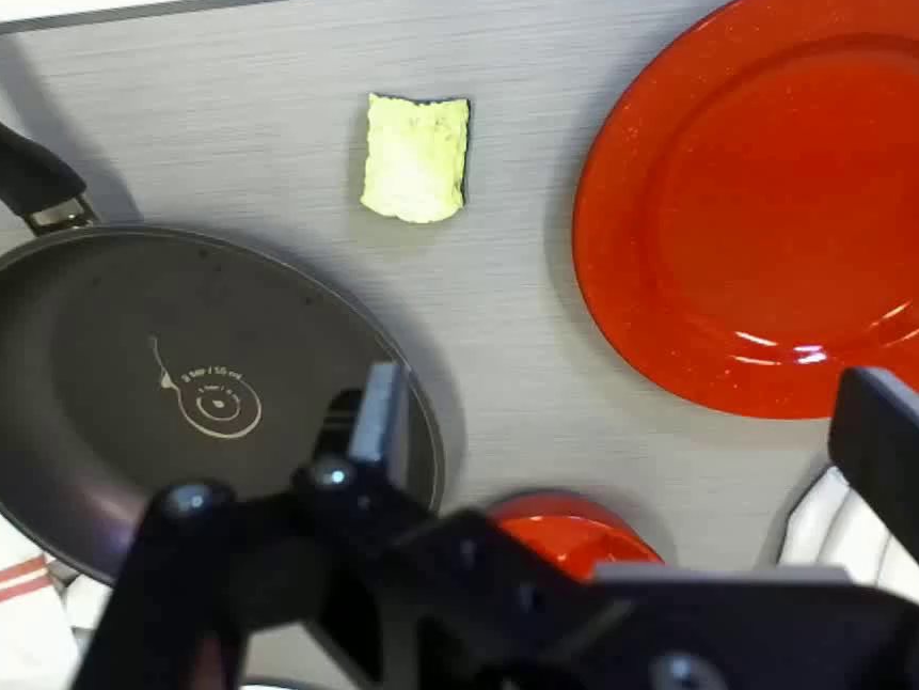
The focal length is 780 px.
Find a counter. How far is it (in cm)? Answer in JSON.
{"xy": [511, 263], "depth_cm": 46.0}
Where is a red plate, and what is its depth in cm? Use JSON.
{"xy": [842, 189], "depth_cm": 41.6}
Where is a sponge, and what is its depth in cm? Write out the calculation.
Position in the image: (415, 158)
Endpoints: (410, 222), (418, 101)
Apparent size = sqrt((418 - 410)^2 + (222 - 101)^2) = 121 px
Actual size: about 6.5 cm
Distance = focal length * actual size / apparent size = 780 * 6.5 / 121 = 41.9 cm
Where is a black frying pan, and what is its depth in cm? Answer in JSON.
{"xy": [107, 381], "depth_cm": 53.7}
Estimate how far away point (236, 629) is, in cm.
10.6
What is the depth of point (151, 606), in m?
0.090
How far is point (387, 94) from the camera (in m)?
0.412
